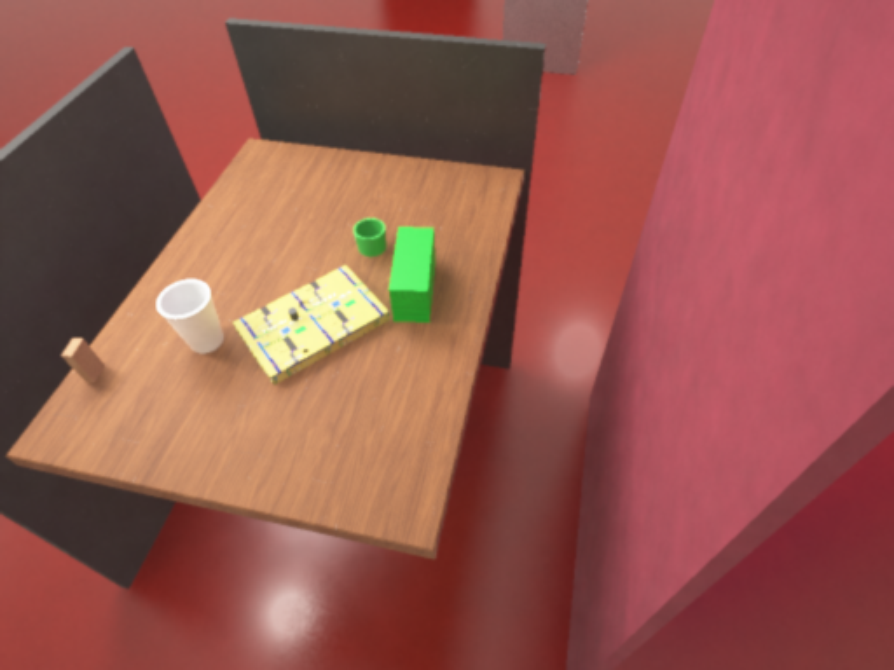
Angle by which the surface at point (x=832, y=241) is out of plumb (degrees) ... 0
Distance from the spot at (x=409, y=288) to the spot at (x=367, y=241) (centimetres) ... 16.4
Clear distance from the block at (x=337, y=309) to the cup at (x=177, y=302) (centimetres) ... 1.8
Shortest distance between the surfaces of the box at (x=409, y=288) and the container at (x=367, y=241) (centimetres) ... 3.6
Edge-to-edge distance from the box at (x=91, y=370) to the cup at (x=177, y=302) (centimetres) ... 11.2
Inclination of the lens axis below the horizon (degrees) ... 51
